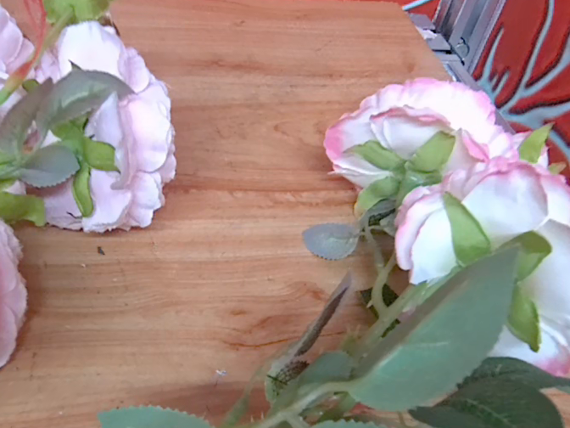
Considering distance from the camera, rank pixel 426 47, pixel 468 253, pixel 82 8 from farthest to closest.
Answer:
pixel 426 47
pixel 82 8
pixel 468 253

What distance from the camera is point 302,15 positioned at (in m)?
0.43

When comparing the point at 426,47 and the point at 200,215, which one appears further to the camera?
the point at 426,47

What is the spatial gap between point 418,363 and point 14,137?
147mm

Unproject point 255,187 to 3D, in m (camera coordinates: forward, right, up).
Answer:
(0.287, -0.017, 0.010)

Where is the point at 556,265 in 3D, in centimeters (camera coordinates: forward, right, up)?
(19.7, 8.6, -1.7)

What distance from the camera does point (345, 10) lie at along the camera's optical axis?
0.45 metres

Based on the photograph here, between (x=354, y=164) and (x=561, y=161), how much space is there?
22.2cm

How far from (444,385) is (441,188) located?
4.11 inches

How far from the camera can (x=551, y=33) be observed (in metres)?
0.44

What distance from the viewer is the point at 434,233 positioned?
0.716 ft

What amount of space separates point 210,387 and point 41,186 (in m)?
0.09

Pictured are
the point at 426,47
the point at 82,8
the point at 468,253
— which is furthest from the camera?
the point at 426,47

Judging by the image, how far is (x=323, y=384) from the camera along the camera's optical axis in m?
0.14

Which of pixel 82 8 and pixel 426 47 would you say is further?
pixel 426 47

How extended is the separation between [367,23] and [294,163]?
6.90 inches

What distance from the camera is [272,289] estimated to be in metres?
0.24

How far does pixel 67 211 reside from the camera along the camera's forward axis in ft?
0.73

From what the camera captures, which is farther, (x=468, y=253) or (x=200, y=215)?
(x=200, y=215)

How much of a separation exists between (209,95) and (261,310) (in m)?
0.15

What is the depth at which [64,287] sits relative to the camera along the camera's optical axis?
218 millimetres

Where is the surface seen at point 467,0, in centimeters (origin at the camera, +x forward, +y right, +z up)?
(49.5, 13.7, 14.9)

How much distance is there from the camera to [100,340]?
0.671ft
